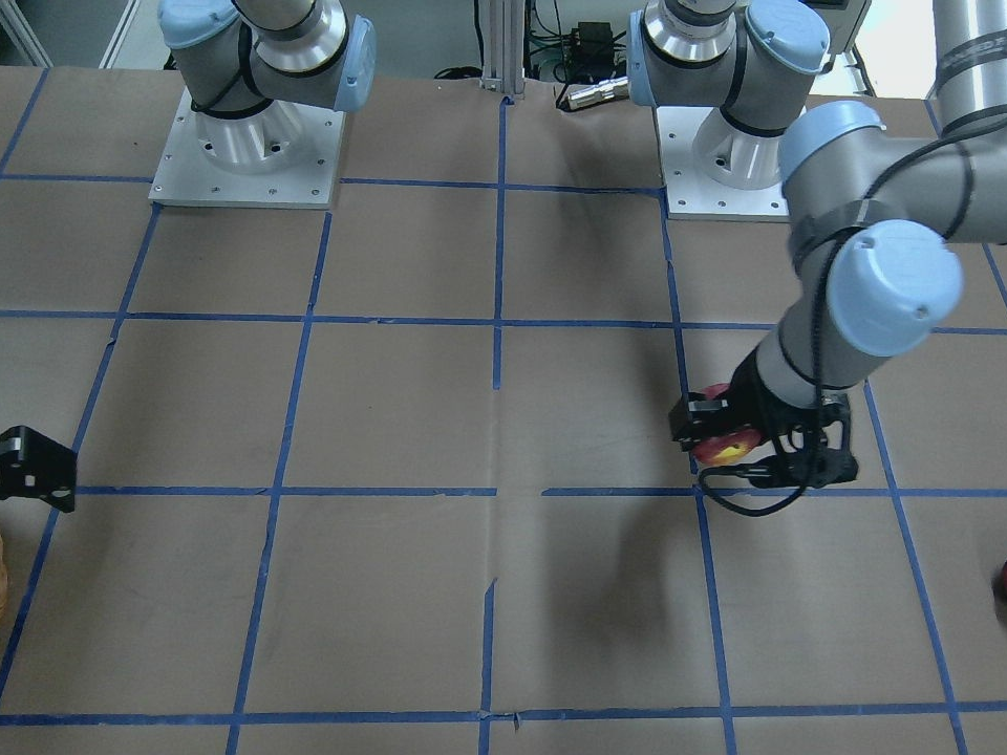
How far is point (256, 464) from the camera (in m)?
0.857
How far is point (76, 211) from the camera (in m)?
1.037
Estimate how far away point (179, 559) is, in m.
0.799
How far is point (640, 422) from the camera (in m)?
0.593
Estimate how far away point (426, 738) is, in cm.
72.1
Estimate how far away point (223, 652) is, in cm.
75.0
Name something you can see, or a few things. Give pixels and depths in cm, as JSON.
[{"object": "black power adapter", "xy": [591, 41], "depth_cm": 223.3}, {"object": "silver cylindrical connector", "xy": [605, 90], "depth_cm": 117.9}, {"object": "aluminium frame post", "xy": [502, 20], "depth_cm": 108.6}]
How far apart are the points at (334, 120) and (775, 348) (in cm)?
74.2
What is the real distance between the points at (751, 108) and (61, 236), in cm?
96.3
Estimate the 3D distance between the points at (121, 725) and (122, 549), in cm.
18.0
